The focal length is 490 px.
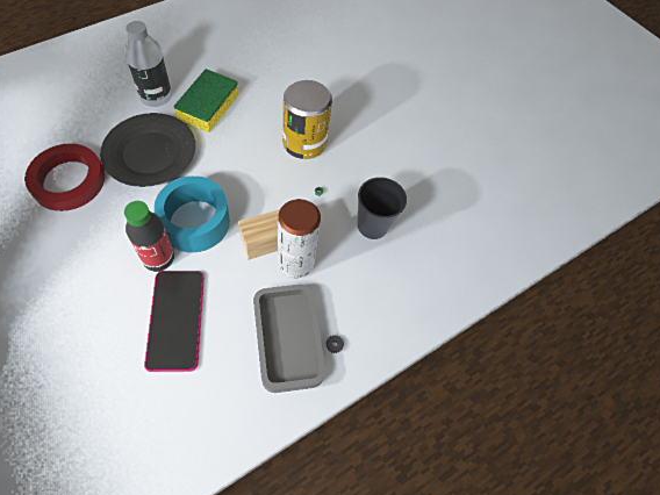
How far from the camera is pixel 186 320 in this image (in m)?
0.655

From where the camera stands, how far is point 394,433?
1.472 metres

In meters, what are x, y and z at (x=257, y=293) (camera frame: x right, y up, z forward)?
(-0.101, -0.063, 0.669)

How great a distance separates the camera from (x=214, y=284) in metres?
0.692

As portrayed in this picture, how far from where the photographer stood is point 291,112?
0.719m

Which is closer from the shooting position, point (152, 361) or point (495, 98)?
point (152, 361)

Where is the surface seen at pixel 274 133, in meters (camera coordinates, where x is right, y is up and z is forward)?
(-0.096, 0.196, 0.831)

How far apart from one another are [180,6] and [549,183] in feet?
2.535

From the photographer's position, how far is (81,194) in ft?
2.335

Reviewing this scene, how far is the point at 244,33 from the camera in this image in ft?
3.087

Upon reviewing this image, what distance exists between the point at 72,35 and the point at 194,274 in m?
0.578

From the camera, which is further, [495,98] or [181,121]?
[495,98]

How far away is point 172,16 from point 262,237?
22.13 inches

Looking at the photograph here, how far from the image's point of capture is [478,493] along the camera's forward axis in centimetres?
142.3

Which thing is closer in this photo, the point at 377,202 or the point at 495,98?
the point at 377,202

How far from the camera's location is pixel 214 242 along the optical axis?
0.710 m

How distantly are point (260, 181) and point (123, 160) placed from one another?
0.740ft
